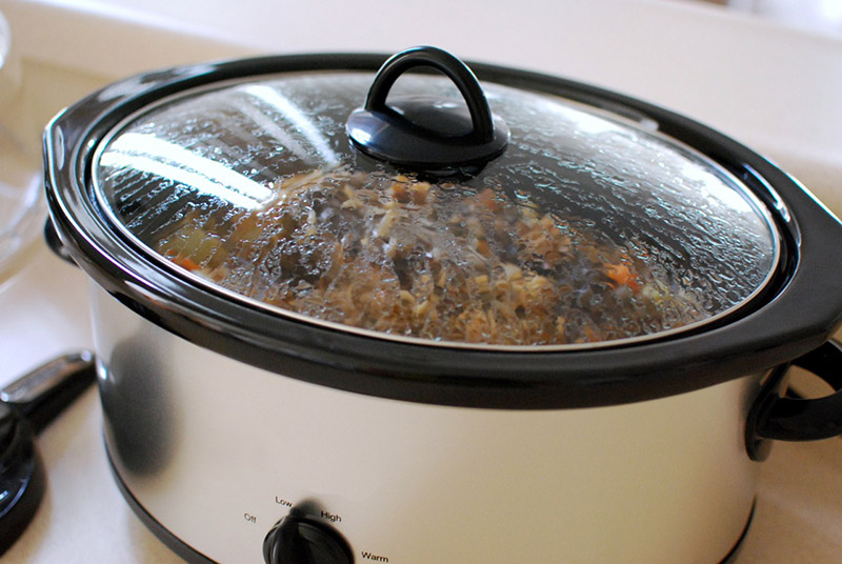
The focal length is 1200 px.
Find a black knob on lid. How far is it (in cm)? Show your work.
Position in the image: (428, 118)
Opposite edges: (355, 109), (506, 131)
Size in the image = √((506 − 355)² + (131 − 109)²) = 153 px
True size ≈ 6.8 cm
Depth = focal length × true size ÷ size in the image = 1200 × 6.8 ÷ 153 = 53.3 cm
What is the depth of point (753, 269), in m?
0.52
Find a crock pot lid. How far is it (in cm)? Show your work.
Position in the image: (398, 223)
Opposite edges: (93, 176), (777, 255)
Size in the image = √((777 − 93)² + (255 − 176)²) = 689 px
True size ≈ 29.5 cm
Depth = focal length × true size ÷ size in the image = 1200 × 29.5 ÷ 689 = 51.4 cm
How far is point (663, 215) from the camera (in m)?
0.53
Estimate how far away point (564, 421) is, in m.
0.46
